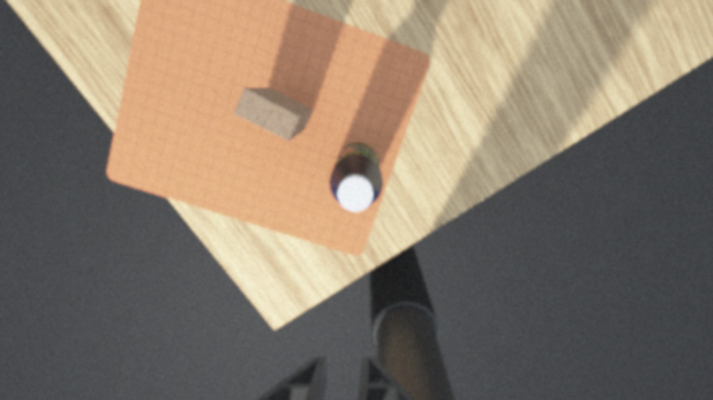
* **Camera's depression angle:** 77 degrees
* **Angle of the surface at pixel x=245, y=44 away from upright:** 90 degrees
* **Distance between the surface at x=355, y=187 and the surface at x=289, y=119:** 3.7in
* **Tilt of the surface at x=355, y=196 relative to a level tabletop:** 0 degrees
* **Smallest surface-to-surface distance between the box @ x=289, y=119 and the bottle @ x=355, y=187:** 1.9in
